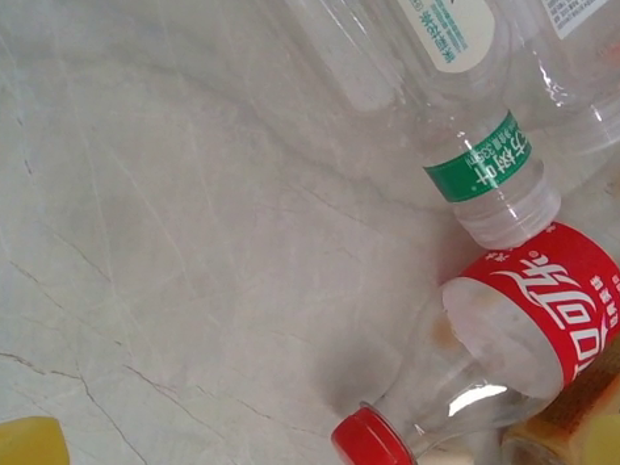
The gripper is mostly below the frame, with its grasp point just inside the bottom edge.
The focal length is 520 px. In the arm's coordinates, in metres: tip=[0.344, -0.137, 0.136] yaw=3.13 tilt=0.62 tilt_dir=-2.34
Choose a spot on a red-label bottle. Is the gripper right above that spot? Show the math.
Red-label bottle: pixel (537, 313)
Spot straight below the gripper: (188, 336)
Gap right in the picture ≈ 0.114 m
Gap up in the picture ≈ 0.008 m
Picture right, in the arm's axes = (cos(yaw), sin(yaw)) = (cos(3.13), sin(3.13)) = (-1.000, 0.012)
Picture up, in the arm's axes = (-sin(yaw), cos(yaw)) = (-0.012, -1.000)
Move = gap right × picture right + gap up × picture up = 0.114 × (-1.000, 0.012) + 0.008 × (-0.012, -1.000) = (-0.114, -0.007) m
Goal = tip + move = (0.344, -0.137) + (-0.114, -0.007) = (0.230, -0.144) m
Distance to move = √((-0.114)² + (-0.007)²) = 0.114 m
Lined up (within 0.02 m)? 0.114 ≥ 0.02, so no
